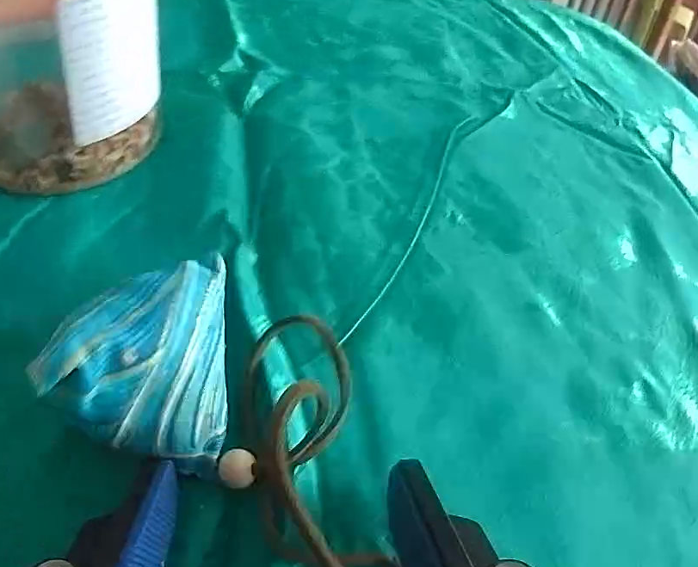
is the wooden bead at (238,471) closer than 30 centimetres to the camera Yes.
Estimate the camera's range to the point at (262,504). Somewhere near 11.5 centimetres.
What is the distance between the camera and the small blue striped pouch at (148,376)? Estimated at 10.5 centimetres.
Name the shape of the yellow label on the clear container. The label is white, not yellow; it looks rectangular.
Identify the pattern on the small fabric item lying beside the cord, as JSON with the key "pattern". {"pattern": "striped"}
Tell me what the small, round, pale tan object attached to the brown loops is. It is a bead that looks wooden, on a brown cord.
